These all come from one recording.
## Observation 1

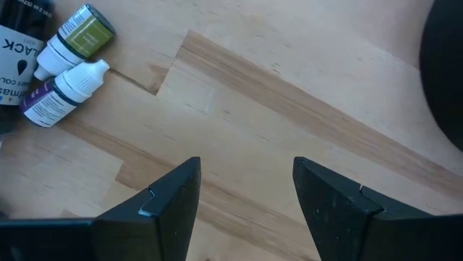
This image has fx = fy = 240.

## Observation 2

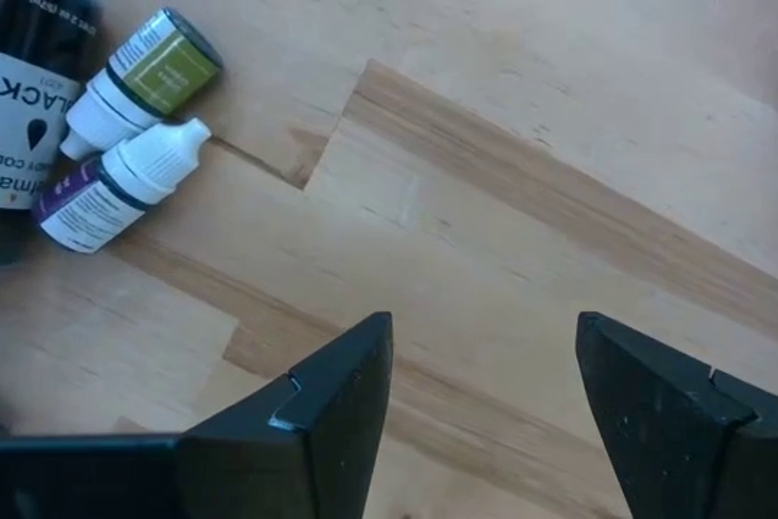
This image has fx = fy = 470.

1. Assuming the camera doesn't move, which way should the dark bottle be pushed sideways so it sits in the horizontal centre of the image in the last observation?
right
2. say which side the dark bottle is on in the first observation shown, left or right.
left
